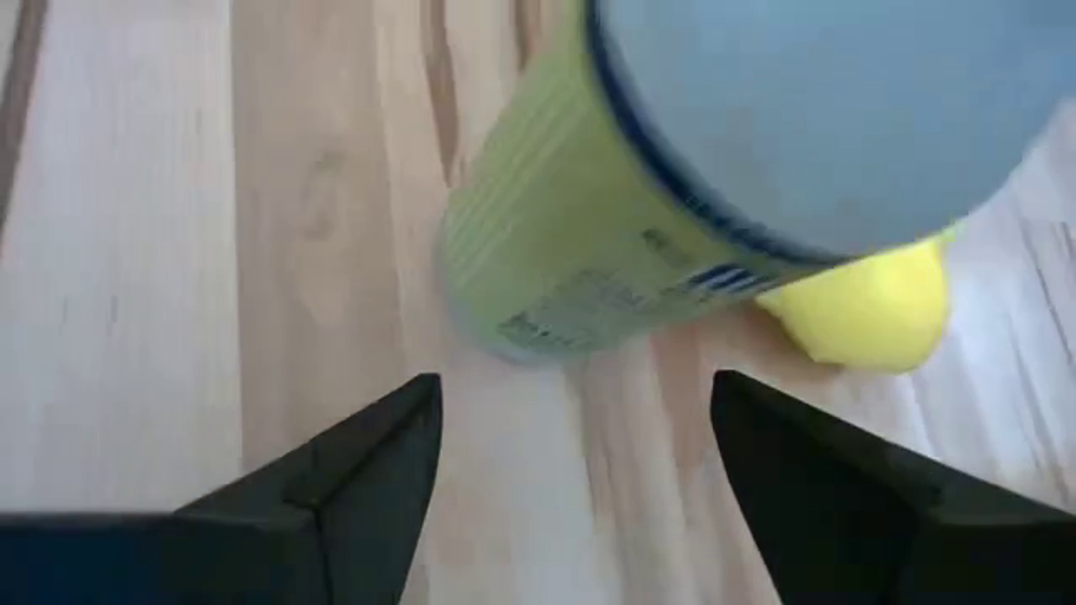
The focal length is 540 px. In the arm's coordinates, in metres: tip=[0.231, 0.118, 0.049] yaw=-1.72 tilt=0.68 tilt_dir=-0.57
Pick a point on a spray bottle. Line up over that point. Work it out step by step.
Spray bottle: at (673, 187)
Where the gripper would land: (504, 411)
Gap right in the picture ≈ -0.005 m (as if seen from straight overhead; perspective puts the point's pixel right of the landing spot)
Gap up in the picture ≈ 0.026 m
Picture right, in the arm's axes = (cos(yaw), sin(yaw)) = (cos(-1.72), sin(-1.72)) = (-0.149, -0.989)
Picture up, in the arm's axes = (-sin(yaw), cos(yaw)) = (0.989, -0.149)
Move = gap right × picture right + gap up × picture up = -0.005 × (-0.149, -0.989) + 0.026 × (0.989, -0.149) = (0.026, 0.001) m
Target = tip + move = (0.231, 0.118) + (0.026, 0.001) = (0.257, 0.119) m
Length of the move = √(0.026² + 0.001²) = 0.026 m
Already lined up (within 0.02 m)? 0.026 ≥ 0.02, so no
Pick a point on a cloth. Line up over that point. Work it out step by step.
Cloth: at (866, 306)
Where the gripper would land: (504, 411)
Gap right in the picture ≈ 0.124 m
Gap up in the picture ≈ 0.038 m
Picture right, in the arm's axes = (cos(yaw), sin(yaw)) = (cos(-1.72), sin(-1.72)) = (-0.149, -0.989)
Picture up, in the arm's axes = (-sin(yaw), cos(yaw)) = (0.989, -0.149)
Move = gap right × picture right + gap up × picture up = 0.124 × (-0.149, -0.989) + 0.038 × (0.989, -0.149) = (0.019, -0.128) m
Target = tip + move = (0.231, 0.118) + (0.019, -0.128) = (0.250, -0.010) m
Length of the move = √(0.019² + (-0.128)²) = 0.129 m
Already lined up (within 0.02 m)? 0.129 ≥ 0.02, so no
